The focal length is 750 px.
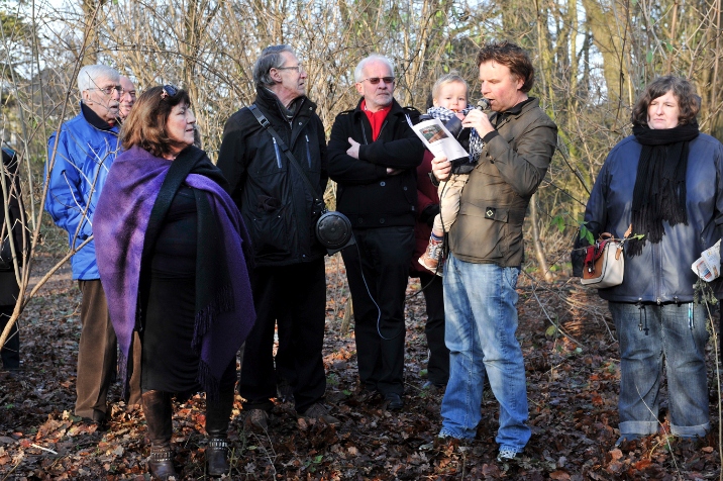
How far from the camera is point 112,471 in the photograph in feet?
13.5

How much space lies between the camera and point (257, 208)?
4785 millimetres

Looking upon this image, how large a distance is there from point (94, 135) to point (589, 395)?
4.06 meters

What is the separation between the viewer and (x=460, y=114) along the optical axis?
434cm

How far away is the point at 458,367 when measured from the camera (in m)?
4.52

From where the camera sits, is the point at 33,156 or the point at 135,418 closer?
the point at 135,418

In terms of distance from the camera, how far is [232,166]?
4.79 meters

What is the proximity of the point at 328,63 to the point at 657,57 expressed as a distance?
335 centimetres

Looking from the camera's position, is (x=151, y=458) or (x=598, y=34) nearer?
(x=151, y=458)

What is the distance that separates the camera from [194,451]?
4.43m

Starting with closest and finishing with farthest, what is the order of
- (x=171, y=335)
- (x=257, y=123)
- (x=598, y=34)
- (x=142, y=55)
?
(x=171, y=335), (x=257, y=123), (x=142, y=55), (x=598, y=34)

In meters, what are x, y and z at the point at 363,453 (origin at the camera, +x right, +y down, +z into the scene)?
(0.01, 1.30, 4.58)

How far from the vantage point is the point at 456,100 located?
557 centimetres

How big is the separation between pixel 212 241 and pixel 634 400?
272 cm

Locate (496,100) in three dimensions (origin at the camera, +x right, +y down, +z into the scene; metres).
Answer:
(0.76, -0.79, 4.22)

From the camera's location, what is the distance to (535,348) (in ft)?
24.0

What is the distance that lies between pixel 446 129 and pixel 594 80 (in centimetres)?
510

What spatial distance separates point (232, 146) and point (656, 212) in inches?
103

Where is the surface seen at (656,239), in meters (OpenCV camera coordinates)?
(1.71, 0.00, 4.35)

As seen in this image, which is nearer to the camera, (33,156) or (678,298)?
(678,298)

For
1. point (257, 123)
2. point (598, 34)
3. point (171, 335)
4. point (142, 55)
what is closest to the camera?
point (171, 335)

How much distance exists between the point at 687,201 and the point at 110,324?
366cm

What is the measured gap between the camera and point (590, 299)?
7965 millimetres
